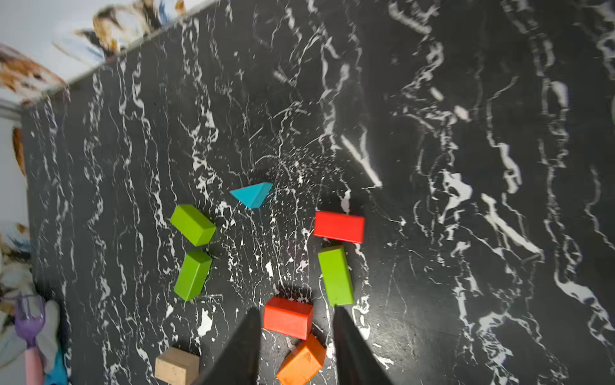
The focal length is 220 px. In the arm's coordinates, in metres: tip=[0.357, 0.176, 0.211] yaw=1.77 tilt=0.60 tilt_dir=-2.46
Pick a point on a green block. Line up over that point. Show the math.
Green block: at (332, 257)
Where the gripper would land: (346, 247)
Error right in the picture ≈ -0.014 m
Error up in the picture ≈ -0.009 m
Picture right, in the arm's axes = (cos(yaw), sin(yaw)) = (cos(1.77), sin(1.77)) = (-0.198, 0.980)
Picture up, in the arm's axes = (-sin(yaw), cos(yaw)) = (-0.980, -0.198)
Move = error right · picture right + error up · picture up = -0.014 · (-0.198, 0.980) + (-0.009) · (-0.980, -0.198) = (0.012, -0.012) m
New position = tip + move = (0.357, 0.176) + (0.012, -0.012) = (0.369, 0.164) m
Length of the move = √(0.012² + (-0.012)²) = 0.017 m
Already lined up (within 0.02 m)? 0.017 < 0.02, so yes
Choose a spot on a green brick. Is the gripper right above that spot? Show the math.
Green brick: at (197, 261)
Where the gripper would land: (346, 247)
Error right in the picture ≈ -0.215 m
Error up in the picture ≈ -0.028 m
Picture right, in the arm's axes = (cos(yaw), sin(yaw)) = (cos(1.77), sin(1.77)) = (-0.198, 0.980)
Picture up, in the arm's axes = (-sin(yaw), cos(yaw)) = (-0.980, -0.198)
Move = error right · picture right + error up · picture up = -0.215 · (-0.198, 0.980) + (-0.028) · (-0.980, -0.198) = (0.070, -0.205) m
New position = tip + move = (0.357, 0.176) + (0.070, -0.205) = (0.427, -0.029) m
Length of the move = √(0.070² + (-0.205)²) = 0.217 m
Lined up (within 0.02 m)? 0.217 ≥ 0.02, so no
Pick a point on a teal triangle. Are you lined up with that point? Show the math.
Teal triangle: at (250, 195)
Where the gripper would land: (346, 247)
Error right in the picture ≈ -0.124 m
Error up in the picture ≈ 0.061 m
Picture right, in the arm's axes = (cos(yaw), sin(yaw)) = (cos(1.77), sin(1.77)) = (-0.198, 0.980)
Picture up, in the arm's axes = (-sin(yaw), cos(yaw)) = (-0.980, -0.198)
Move = error right · picture right + error up · picture up = -0.124 · (-0.198, 0.980) + 0.061 · (-0.980, -0.198) = (-0.035, -0.134) m
New position = tip + move = (0.357, 0.176) + (-0.035, -0.134) = (0.322, 0.042) m
Length of the move = √((-0.035)² + (-0.134)²) = 0.138 m
Lined up (within 0.02 m)? 0.138 ≥ 0.02, so no
